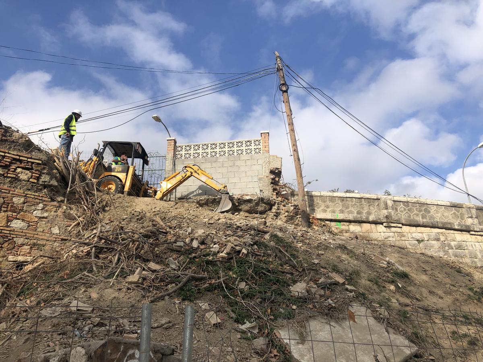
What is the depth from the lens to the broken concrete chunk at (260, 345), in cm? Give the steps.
Opposite edges: (252, 342), (268, 342)
True span across the line of sight ≈ 21.9 cm
Span in pixels = 268 - 252 = 16 px
Focal length ≈ 340 px
Depth = focal length × true span / span in pixels = 340 × 21.9 / 16 = 465.4 cm
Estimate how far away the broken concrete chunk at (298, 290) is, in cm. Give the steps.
Opposite edges: (290, 289), (306, 289)
True span across the line of sight ≈ 28.6 cm
Span in pixels = 306 - 290 = 16 px
Depth = focal length × true span / span in pixels = 340 × 28.6 / 16 = 607.8 cm
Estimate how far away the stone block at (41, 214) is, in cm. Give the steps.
Opposite edges: (32, 213), (48, 214)
True span across the line of sight ≈ 35.2 cm
Span in pixels = √((48 - 32)² + (214 - 213)²) = 16 px
Depth = focal length × true span / span in pixels = 340 × 35.2 / 16 = 748.0 cm
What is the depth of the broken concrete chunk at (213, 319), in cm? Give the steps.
Opposite edges: (207, 312), (217, 325)
True span across the line of sight ≈ 25.0 cm
Span in pixels = √((217 - 207)² + (325 - 312)²) = 16 px
Depth = focal length × true span / span in pixels = 340 × 25.0 / 16 = 531.2 cm
